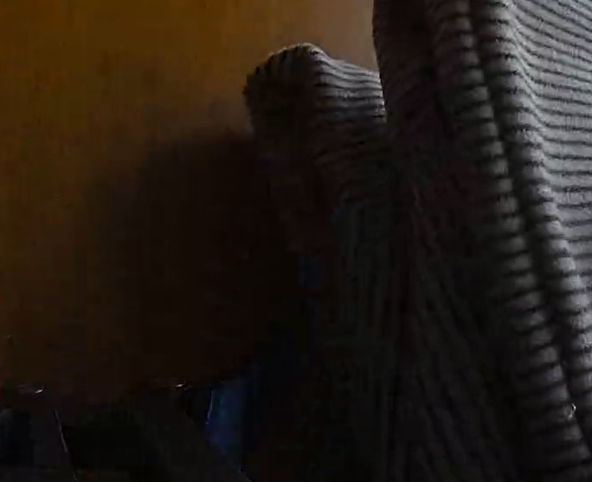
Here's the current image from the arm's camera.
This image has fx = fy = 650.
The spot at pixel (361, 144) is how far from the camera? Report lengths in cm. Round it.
About 15 cm from the camera.

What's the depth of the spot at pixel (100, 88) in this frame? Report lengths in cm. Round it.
20 cm from the camera.

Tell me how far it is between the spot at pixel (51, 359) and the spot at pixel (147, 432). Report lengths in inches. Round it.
Just about 3 in.

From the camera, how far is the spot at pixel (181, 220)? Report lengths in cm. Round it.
19 cm, roughly.

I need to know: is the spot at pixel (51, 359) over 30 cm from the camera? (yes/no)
No.

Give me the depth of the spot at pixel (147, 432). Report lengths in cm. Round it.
Estimated at 9 cm.

